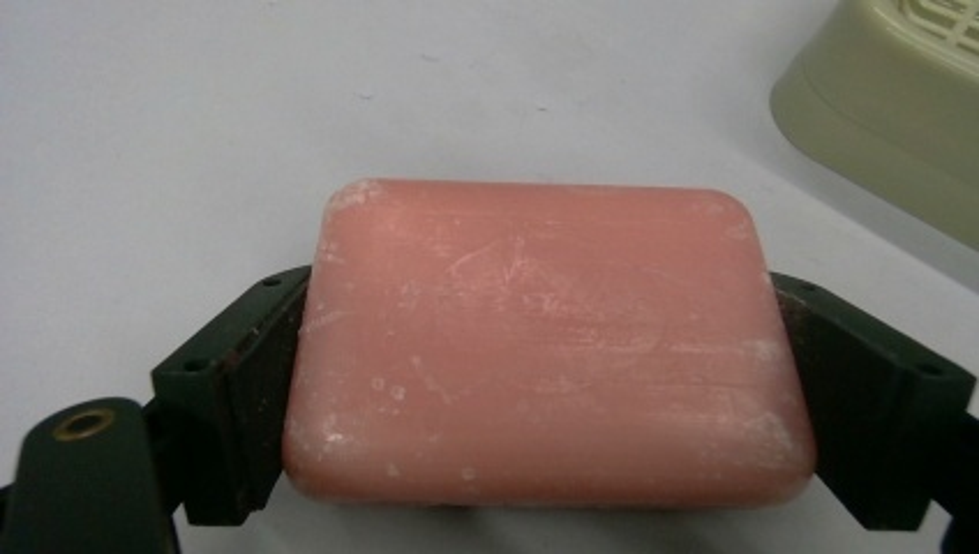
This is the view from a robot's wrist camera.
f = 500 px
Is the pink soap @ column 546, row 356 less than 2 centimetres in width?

No.

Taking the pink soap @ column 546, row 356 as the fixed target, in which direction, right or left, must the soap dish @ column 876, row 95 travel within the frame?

Left.

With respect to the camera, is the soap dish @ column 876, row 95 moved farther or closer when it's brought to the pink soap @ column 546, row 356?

Closer.

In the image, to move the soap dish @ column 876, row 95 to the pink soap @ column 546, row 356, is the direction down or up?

Down.

